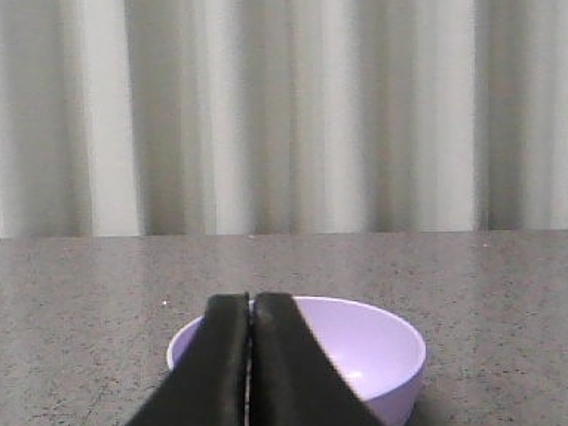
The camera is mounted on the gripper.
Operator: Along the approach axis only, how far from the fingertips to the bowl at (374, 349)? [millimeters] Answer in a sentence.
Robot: The bowl at (374, 349) lies ahead of the gripper tips, along the gripper axis, by 249 mm.
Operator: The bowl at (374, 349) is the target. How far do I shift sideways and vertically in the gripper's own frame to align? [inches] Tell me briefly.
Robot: Go 2.8 in right and 7.0 in down.
